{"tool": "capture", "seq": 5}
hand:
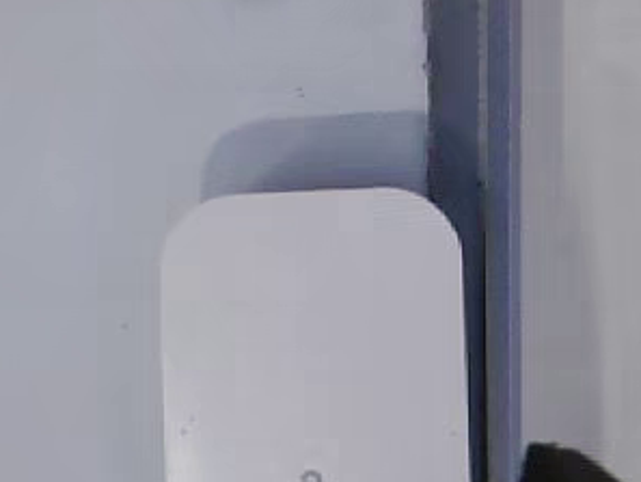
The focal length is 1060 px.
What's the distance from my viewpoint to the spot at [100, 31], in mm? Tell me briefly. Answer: 241 millimetres or so.
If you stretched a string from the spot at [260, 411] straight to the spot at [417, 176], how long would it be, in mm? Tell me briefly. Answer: Close to 63 millimetres.
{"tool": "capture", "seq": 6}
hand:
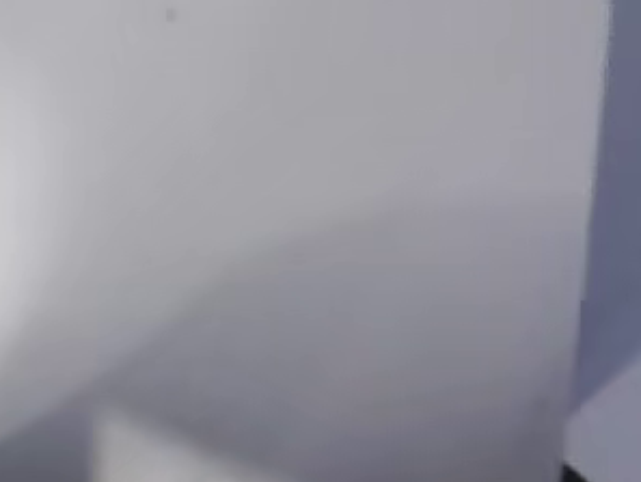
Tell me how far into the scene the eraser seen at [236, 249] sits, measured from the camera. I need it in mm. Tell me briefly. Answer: Roughly 92 millimetres from the viewpoint.
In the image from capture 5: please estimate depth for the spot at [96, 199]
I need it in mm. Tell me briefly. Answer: Looks like 241 millimetres.
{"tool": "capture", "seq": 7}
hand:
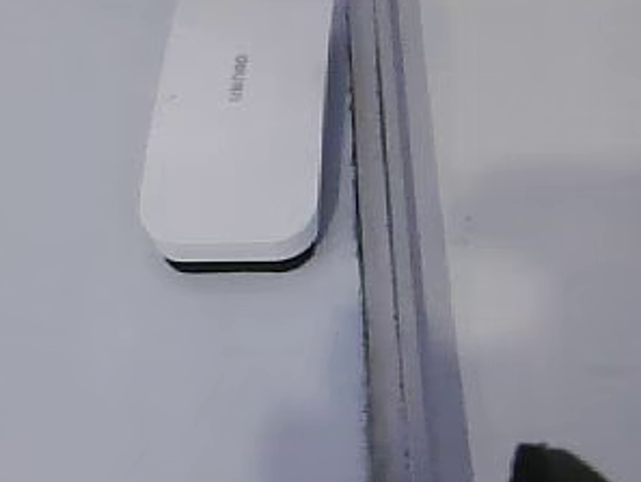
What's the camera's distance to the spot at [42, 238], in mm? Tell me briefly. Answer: It's about 374 millimetres away.
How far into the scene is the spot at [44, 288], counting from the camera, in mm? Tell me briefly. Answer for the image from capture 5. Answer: 243 millimetres from the camera.
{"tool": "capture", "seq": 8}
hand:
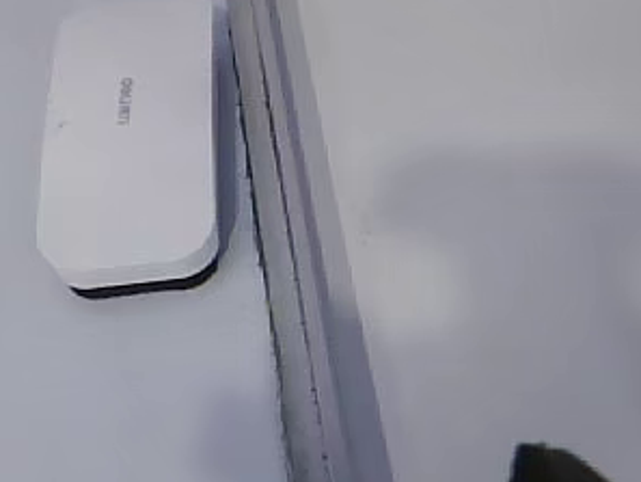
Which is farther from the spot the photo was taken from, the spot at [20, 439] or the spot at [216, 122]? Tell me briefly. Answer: Probably the spot at [216, 122].
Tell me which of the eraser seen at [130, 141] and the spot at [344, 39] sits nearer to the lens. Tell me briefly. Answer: the eraser seen at [130, 141]
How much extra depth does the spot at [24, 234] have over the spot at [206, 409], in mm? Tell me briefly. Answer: By about 50 millimetres.
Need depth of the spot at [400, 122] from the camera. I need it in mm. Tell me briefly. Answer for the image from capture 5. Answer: Maybe 237 millimetres.
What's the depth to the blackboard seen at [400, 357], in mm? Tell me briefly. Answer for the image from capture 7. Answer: Roughly 332 millimetres from the viewpoint.
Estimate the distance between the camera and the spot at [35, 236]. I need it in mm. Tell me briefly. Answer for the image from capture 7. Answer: Maybe 375 millimetres.
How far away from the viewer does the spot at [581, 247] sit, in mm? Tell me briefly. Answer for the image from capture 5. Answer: Looks like 237 millimetres.
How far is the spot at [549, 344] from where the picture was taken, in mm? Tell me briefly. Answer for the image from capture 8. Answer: 334 millimetres, roughly.
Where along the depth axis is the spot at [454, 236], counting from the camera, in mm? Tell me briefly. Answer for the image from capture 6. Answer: 93 millimetres or so.
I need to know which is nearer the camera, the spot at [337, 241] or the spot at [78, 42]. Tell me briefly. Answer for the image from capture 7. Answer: The spot at [337, 241], it seems.
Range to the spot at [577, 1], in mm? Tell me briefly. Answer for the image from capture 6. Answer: 89 millimetres.
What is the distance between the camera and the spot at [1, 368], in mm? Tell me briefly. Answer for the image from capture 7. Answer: The depth is 342 millimetres.
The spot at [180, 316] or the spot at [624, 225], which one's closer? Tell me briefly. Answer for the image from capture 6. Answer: Closer: the spot at [180, 316]
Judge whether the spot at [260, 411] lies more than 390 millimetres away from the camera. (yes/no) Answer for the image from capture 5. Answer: no
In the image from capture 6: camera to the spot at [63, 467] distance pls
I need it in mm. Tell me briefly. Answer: That's 97 millimetres.
